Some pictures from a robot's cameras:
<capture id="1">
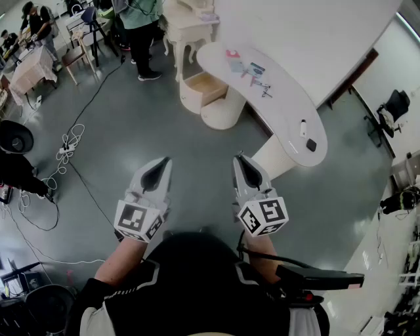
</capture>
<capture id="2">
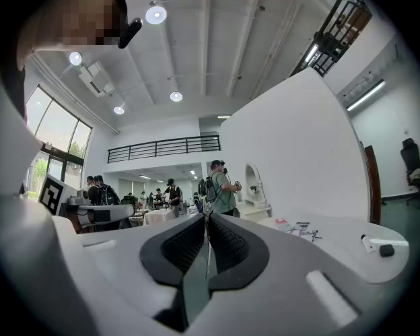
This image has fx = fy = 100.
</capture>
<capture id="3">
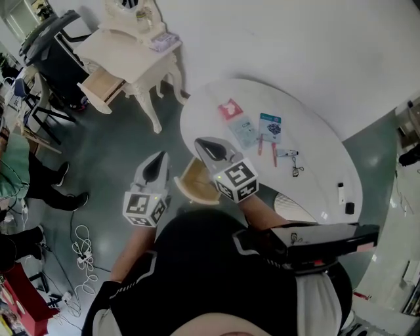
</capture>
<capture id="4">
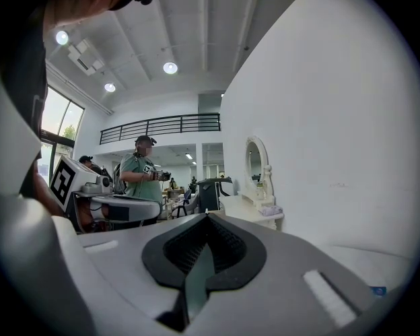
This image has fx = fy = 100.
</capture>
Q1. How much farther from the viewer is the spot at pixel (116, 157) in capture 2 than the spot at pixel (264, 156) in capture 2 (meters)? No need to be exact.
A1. 2.9 metres

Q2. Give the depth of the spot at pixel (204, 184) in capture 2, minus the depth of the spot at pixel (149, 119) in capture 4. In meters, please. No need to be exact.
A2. -2.2 metres

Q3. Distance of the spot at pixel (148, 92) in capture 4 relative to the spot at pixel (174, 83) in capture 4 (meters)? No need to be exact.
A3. 1.4 metres

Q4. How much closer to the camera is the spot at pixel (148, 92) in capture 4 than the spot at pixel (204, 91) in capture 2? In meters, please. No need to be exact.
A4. 0.8 metres

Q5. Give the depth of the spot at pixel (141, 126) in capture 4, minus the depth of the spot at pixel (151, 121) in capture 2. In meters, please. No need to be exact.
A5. -1.0 metres

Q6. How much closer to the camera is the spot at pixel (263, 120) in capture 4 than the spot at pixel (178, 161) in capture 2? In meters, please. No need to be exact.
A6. 3.5 metres

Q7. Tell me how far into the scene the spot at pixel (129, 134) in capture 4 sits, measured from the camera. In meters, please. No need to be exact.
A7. 3.9 metres

